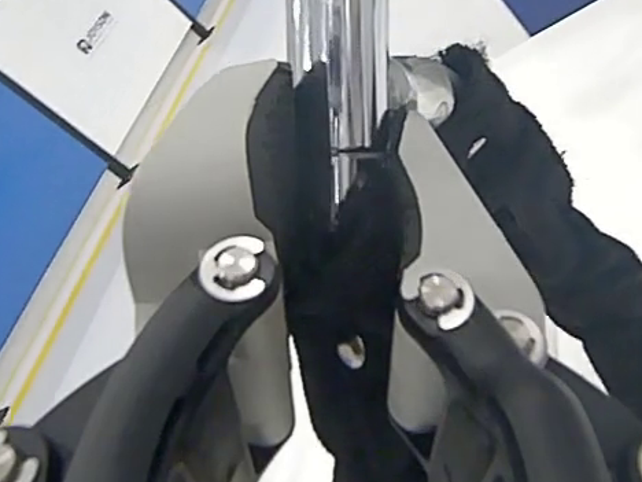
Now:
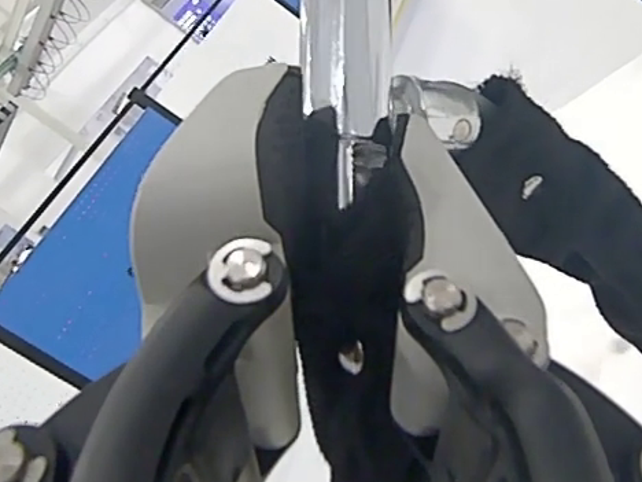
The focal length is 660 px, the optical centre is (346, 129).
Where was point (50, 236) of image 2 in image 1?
out of view
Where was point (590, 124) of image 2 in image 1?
hidden
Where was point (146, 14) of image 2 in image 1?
out of view
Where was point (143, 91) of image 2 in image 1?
out of view
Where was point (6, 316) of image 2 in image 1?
out of view
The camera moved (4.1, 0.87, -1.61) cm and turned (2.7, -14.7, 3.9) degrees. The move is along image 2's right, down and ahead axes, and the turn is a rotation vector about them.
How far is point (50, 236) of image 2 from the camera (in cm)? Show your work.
In image 1: out of view, so can't triangulate
Depth by eye ≈ 301.4 cm
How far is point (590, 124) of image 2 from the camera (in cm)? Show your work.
In image 1: hidden, so can't triangulate
Depth by eye ≈ 66.7 cm
